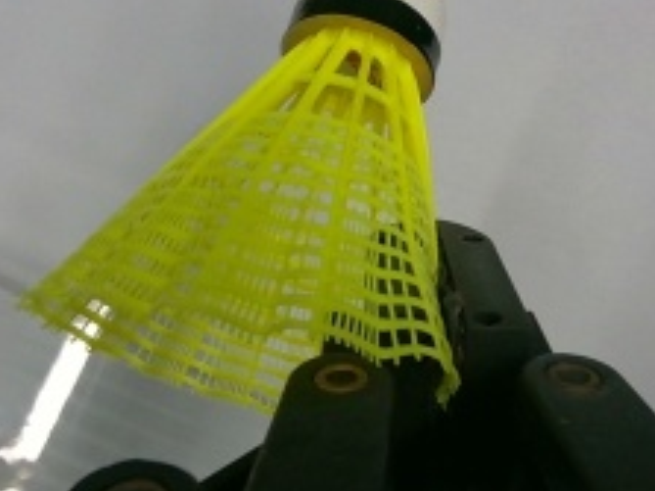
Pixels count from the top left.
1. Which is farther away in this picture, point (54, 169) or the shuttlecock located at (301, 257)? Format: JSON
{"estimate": "point (54, 169)"}
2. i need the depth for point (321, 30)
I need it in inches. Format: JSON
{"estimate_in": 4.6}
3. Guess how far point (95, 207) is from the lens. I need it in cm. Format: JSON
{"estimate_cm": 25.5}
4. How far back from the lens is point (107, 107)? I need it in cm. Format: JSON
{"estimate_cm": 25.8}
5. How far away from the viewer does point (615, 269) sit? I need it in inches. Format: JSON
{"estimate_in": 9.6}
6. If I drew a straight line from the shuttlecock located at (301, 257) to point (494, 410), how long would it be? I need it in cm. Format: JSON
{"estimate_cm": 3.3}
